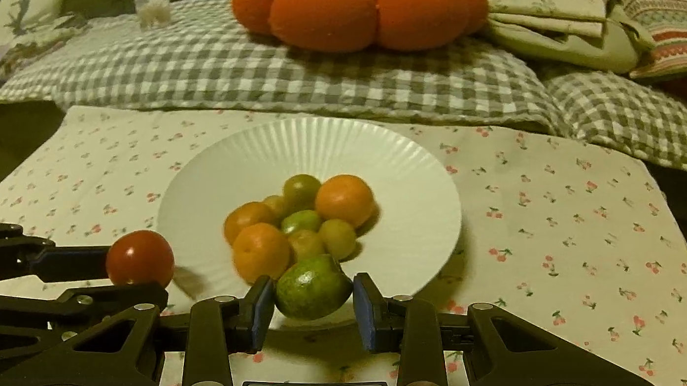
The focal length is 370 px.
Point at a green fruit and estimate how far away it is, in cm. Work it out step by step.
Location: (314, 288)
Edges: (281, 312), (340, 268)
Size in the image = √((340 - 281)² + (312 - 268)²) = 74 px
Actual size ≈ 2.8 cm
Depth = focal length · actual size / size in the image = 370 · 2.8 / 74 = 14.0 cm
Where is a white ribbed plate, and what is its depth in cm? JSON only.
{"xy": [412, 240], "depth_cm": 23.2}
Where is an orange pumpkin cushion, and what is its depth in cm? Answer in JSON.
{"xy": [412, 4], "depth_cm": 35.8}
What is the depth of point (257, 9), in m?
0.409
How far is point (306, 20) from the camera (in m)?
0.375
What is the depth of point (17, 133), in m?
0.609
